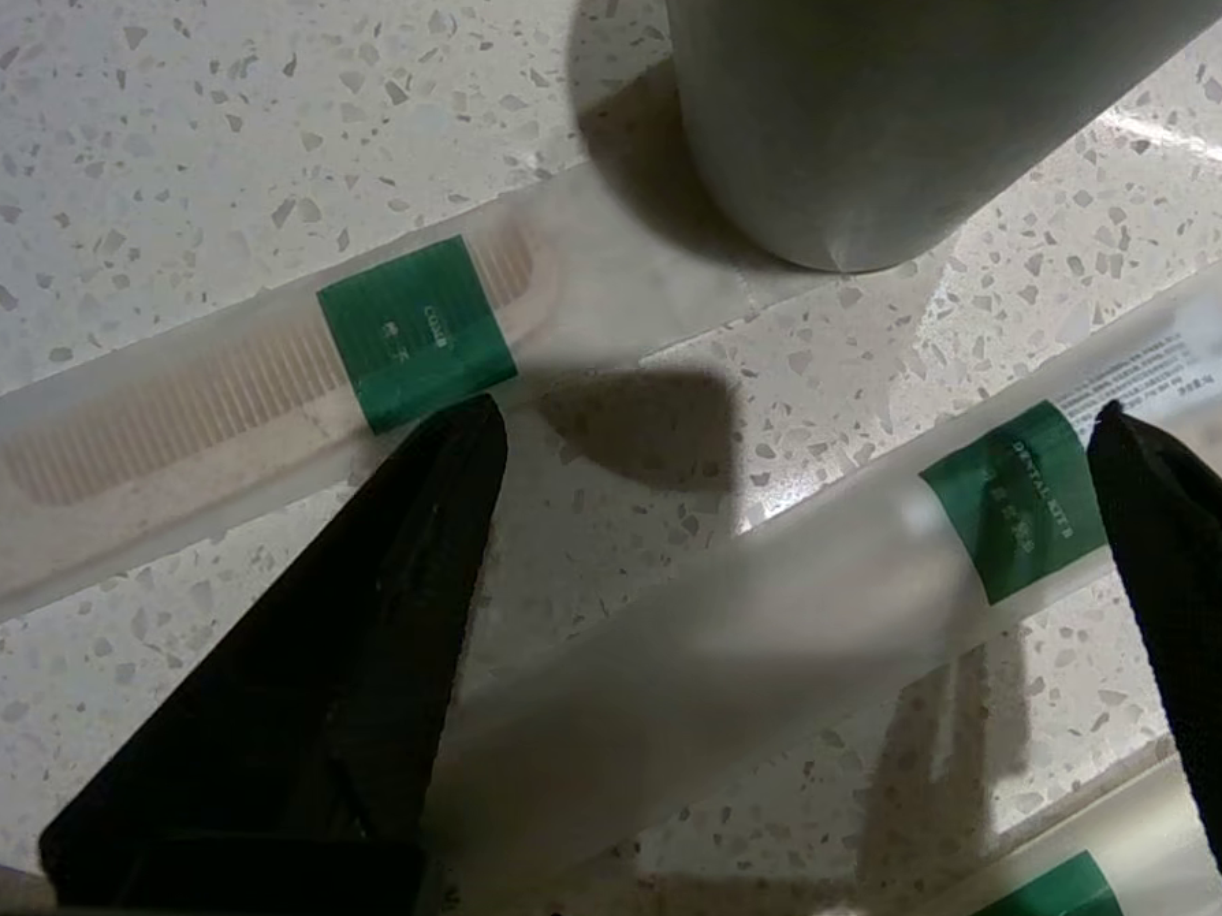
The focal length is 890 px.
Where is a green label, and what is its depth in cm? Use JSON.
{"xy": [425, 354], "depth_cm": 16.2}
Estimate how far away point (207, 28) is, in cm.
16.7
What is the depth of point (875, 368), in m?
0.167
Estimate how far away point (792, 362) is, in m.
0.167
